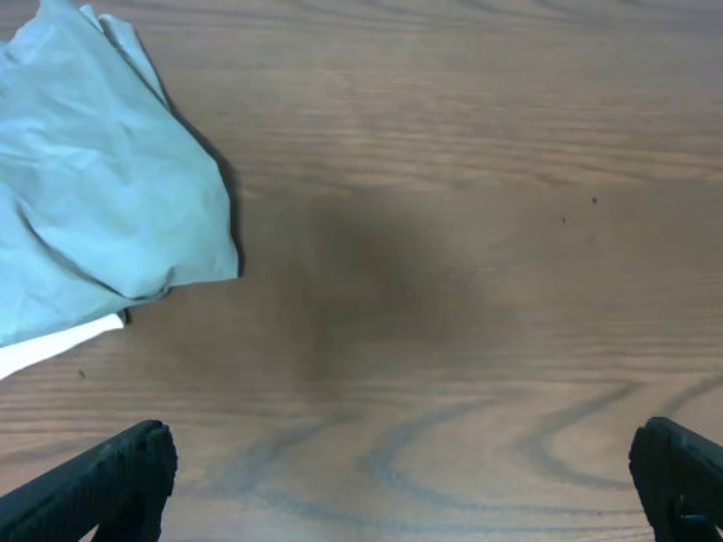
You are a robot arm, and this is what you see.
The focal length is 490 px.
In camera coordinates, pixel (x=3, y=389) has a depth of 35.6 cm.
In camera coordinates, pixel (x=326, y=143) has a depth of 44.0 cm.
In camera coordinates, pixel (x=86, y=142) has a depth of 35.7 cm.
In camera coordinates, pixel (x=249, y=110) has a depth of 45.3 cm.
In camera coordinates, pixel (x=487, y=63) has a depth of 48.0 cm.
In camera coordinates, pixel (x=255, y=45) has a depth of 48.4 cm.
